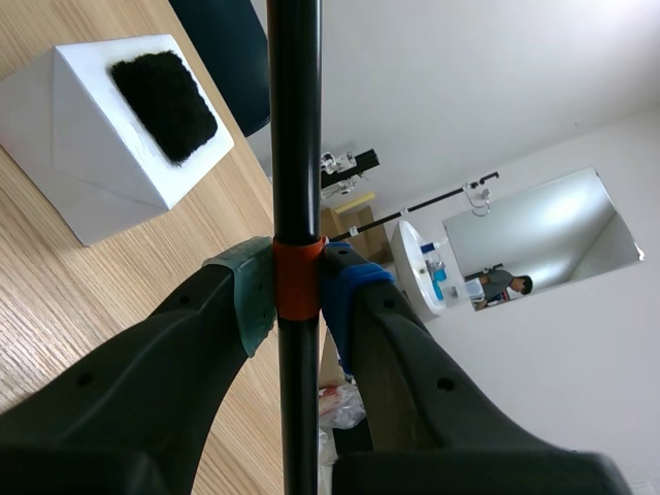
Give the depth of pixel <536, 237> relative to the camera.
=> The camera is 249.6 centimetres from pixel <536, 237>.
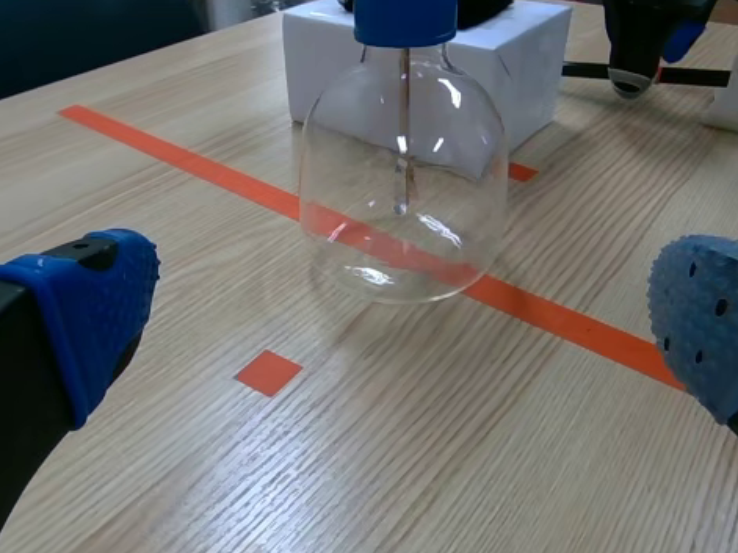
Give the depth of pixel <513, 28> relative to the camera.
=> The camera is 35.5 centimetres from pixel <513, 28>.
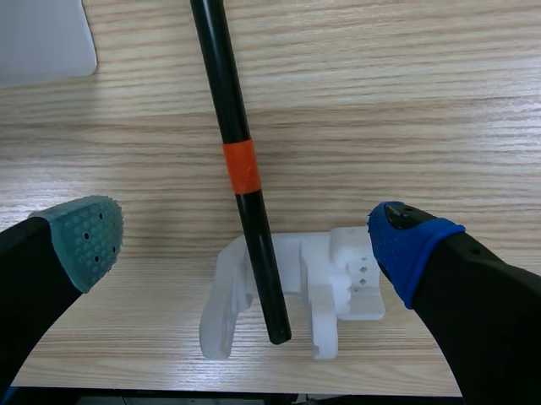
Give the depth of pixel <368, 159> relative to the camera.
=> The camera is 15.9 centimetres from pixel <368, 159>.
